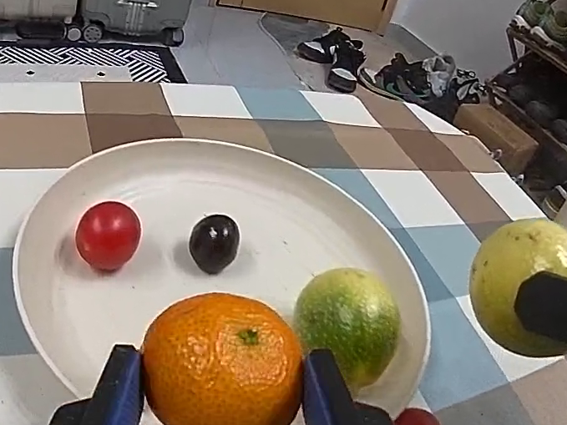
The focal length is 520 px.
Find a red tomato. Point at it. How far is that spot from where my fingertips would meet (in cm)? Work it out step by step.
Where the fingertips would meet: pixel (220, 363), depth ~ 13.1 cm
Red tomato: pixel (108, 234), depth ~ 22.8 cm
Forward = object depth - fingertip depth = 22.8 - 13.1 = 9.7 cm
Right of the fingertips ~ -5.1 cm
Down from the fingertips ~ -3.3 cm
Distance = sqrt(forward**2 + right**2 + down**2) = sqrt(9.7**2 + (-5.1)**2 + (-3.3)**2) = 11.4 cm
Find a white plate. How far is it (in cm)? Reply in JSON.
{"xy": [302, 226], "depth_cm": 30.3}
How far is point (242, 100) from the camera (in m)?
0.42
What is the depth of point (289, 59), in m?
1.83
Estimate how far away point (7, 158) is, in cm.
29.7
